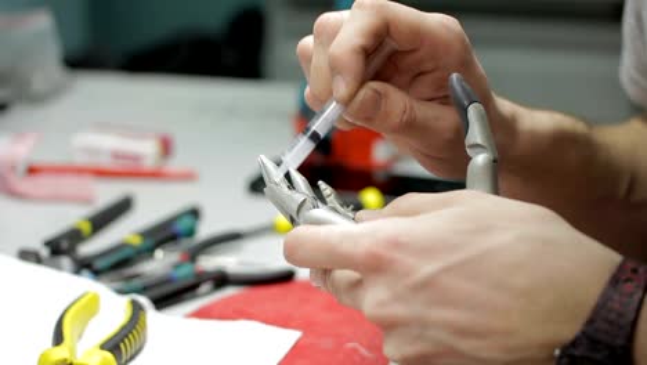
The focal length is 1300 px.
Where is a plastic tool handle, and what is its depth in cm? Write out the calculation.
Position in the image: (145, 234)
Edges: (80, 264), (198, 209)
Apparent span = sqrt((198 - 80)^2 + (264 - 209)^2) = 130 px
Physical span ≈ 9.1 cm
Distance = focal length * physical span / apparent span = 1300 * 9.1 / 130 = 91.0 cm
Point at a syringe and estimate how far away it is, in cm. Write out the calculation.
Position in the image: (326, 118)
Edges: (279, 173), (391, 43)
Apparent span = sqrt((391 - 279)^2 + (173 - 43)^2) = 172 px
Physical span ≈ 10.0 cm
Distance = focal length * physical span / apparent span = 1300 * 10.0 / 172 = 75.6 cm
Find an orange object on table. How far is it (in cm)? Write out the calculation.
Position in the image: (114, 172)
Edges: (26, 167), (197, 174)
Apparent span = sqrt((197 - 26)^2 + (174 - 167)^2) = 171 px
Physical span ≈ 13.6 cm
Distance = focal length * physical span / apparent span = 1300 * 13.6 / 171 = 103.4 cm
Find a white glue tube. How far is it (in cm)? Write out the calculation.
Position in the image: (120, 148)
Edges: (72, 147), (170, 150)
Apparent span = sqrt((170 - 72)^2 + (150 - 147)^2) = 98 px
Physical span ≈ 8.0 cm
Distance = focal length * physical span / apparent span = 1300 * 8.0 / 98 = 106.1 cm
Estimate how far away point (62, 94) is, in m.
1.260
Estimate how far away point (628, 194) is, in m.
0.882
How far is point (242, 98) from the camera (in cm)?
126.5
